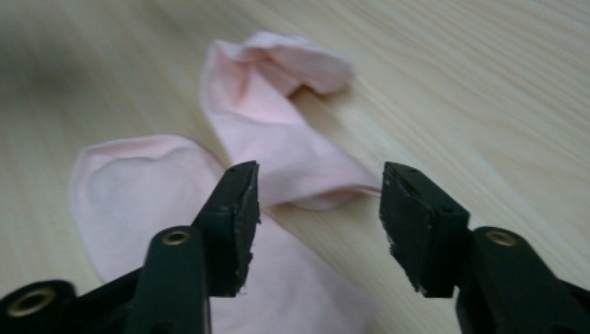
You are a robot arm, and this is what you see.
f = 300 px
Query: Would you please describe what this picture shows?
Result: Pale pink fabric pieces that look like socks lie on a light wood-grain surface, with the two black jaws of a gripper in the foreground.
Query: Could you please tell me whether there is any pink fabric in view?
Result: Yes, there is.
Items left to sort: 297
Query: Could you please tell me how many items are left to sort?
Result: 297 items
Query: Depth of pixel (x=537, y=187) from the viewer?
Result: approximately 15.6 centimeters
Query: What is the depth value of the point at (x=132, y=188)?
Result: approximately 16.8 centimeters
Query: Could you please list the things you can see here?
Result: Pink sock-like fabric, black gripper jaws, wood-grain surface
